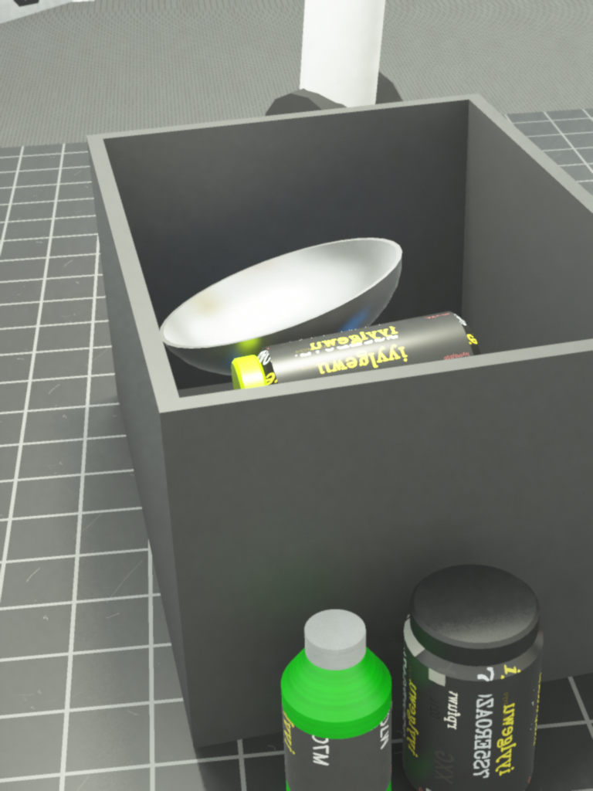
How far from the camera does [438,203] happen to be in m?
1.039

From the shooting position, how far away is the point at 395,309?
1.079m

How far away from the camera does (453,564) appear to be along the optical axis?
71.2cm

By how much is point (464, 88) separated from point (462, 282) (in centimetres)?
307.3

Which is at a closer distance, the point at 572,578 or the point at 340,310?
the point at 572,578

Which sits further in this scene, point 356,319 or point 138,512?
point 138,512

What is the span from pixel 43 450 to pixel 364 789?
0.435m

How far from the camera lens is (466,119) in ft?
3.310

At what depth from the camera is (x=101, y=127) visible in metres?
3.814

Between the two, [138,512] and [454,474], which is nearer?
[454,474]

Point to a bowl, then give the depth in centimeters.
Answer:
(285,302), 92.3 centimeters

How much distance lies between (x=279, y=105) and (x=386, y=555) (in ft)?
2.176

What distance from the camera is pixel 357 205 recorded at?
1024mm

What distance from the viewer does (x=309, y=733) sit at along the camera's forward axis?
0.651 meters

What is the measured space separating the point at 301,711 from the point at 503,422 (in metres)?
0.177

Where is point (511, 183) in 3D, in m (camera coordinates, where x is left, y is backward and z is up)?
(-0.153, -0.938, 0.151)

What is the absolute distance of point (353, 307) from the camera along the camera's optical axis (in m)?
0.790

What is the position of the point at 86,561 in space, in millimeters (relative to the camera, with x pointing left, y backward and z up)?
(141, -885, -112)
